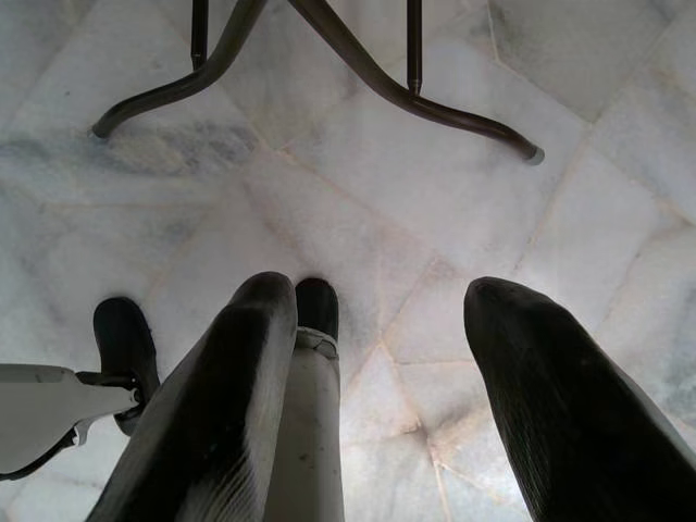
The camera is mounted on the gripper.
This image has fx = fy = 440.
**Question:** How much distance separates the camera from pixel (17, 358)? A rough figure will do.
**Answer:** About 25in

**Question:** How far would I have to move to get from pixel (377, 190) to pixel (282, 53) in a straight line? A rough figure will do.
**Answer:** About 10in

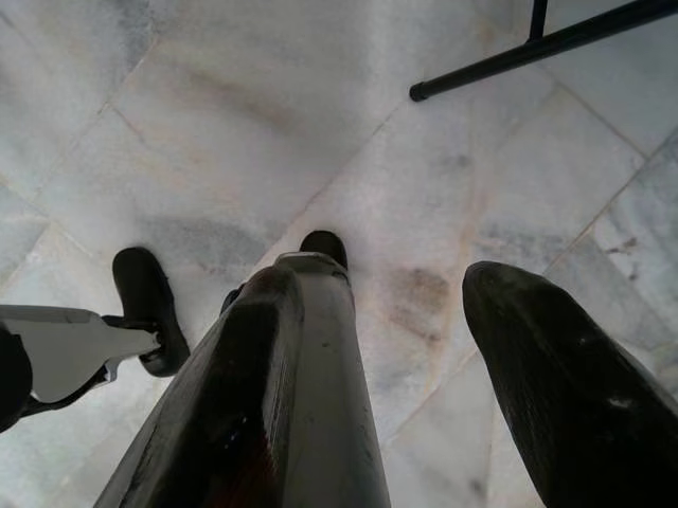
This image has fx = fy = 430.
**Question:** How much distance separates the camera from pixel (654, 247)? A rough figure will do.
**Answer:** About 25in

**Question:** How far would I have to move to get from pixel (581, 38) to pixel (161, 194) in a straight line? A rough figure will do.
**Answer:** About 22in

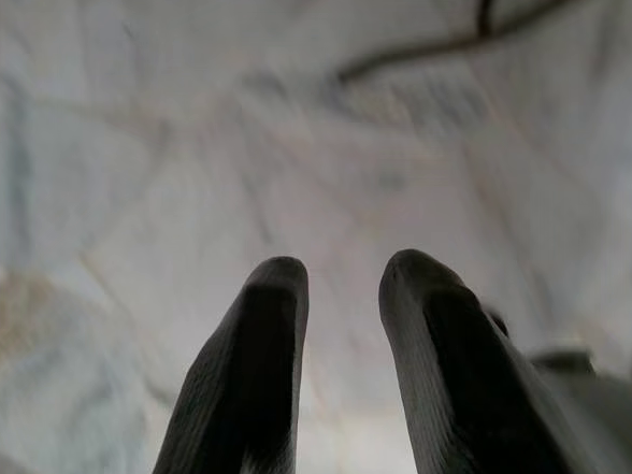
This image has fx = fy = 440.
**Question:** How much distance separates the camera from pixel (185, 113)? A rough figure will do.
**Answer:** About 31in

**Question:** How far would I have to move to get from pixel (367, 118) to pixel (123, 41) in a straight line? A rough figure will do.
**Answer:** About 19in

